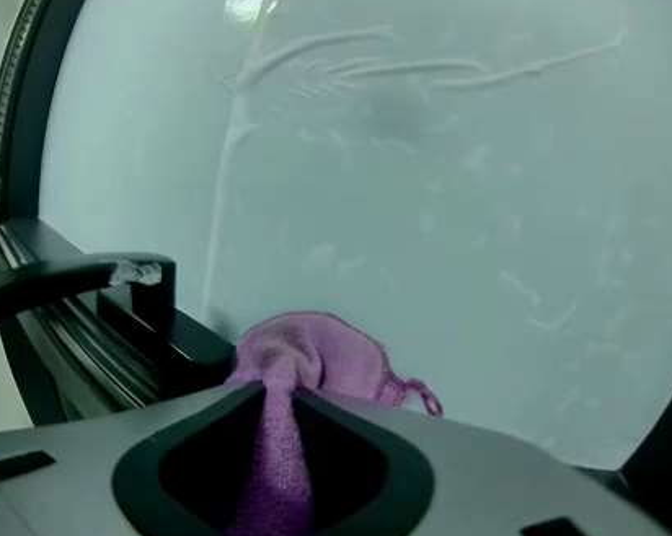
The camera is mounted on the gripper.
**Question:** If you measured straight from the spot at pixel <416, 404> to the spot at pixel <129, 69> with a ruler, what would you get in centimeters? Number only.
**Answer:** 36.5

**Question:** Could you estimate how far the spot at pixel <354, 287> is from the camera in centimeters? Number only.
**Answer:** 14.0

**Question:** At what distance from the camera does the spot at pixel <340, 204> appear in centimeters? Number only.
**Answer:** 13.3

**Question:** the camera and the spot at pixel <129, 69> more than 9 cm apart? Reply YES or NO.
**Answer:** YES

